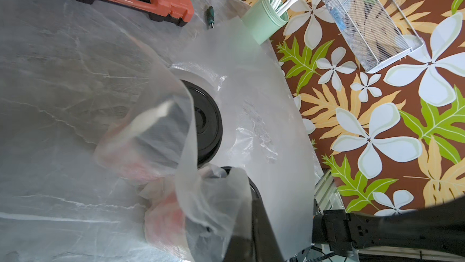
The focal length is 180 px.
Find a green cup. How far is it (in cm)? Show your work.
Position in the image: (261, 21)
Edge pixels: (251, 7), (276, 31)
Apparent span = √((276 − 251)² + (31 − 7)²) = 35 px
Actual span ≈ 10.0 cm
Depth = focal length × actual span ÷ apparent span = 180 × 10.0 ÷ 35 = 51.4 cm
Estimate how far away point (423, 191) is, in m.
0.574
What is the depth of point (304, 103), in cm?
79.6
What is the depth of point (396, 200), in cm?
62.2
